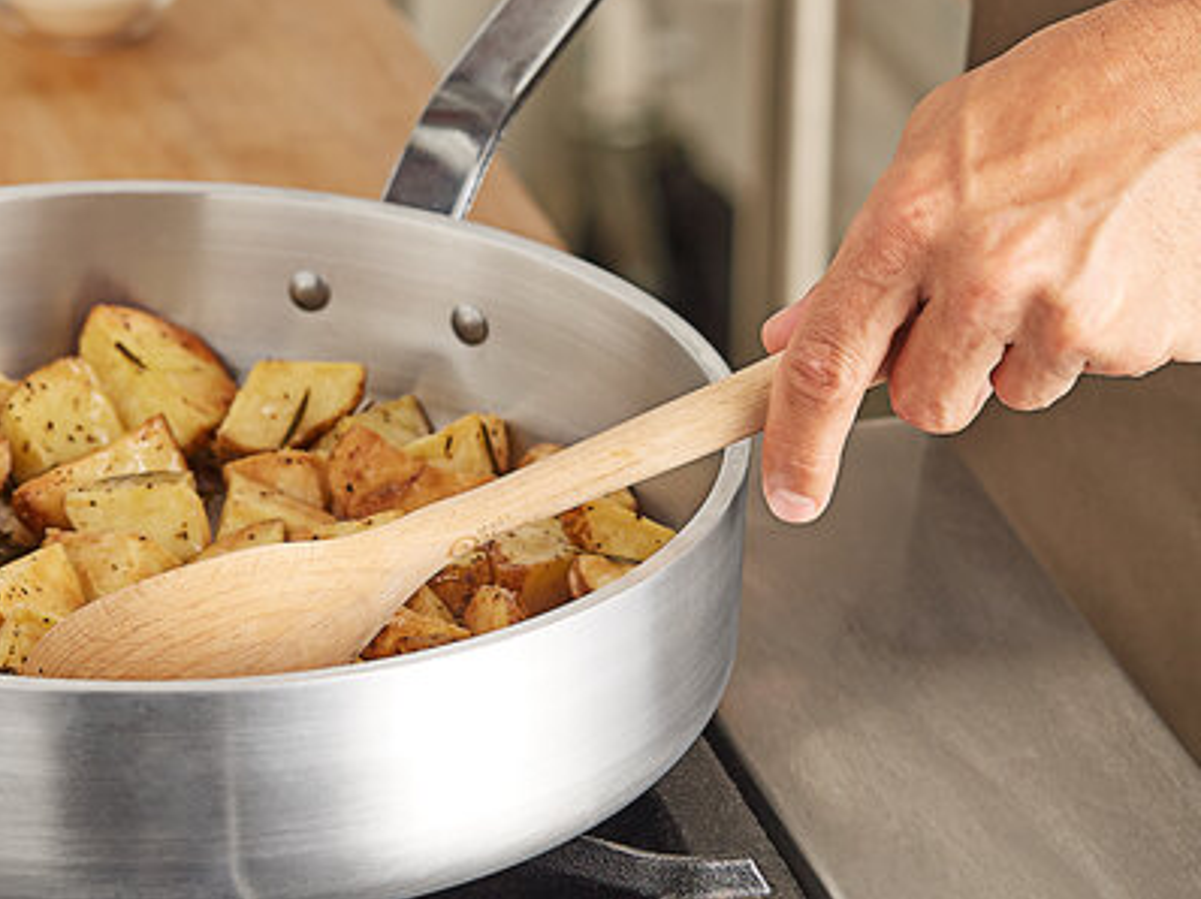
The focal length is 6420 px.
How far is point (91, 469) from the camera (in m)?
1.442
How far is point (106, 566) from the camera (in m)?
1.398
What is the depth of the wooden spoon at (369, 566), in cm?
136.4
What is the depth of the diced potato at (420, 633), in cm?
138.1
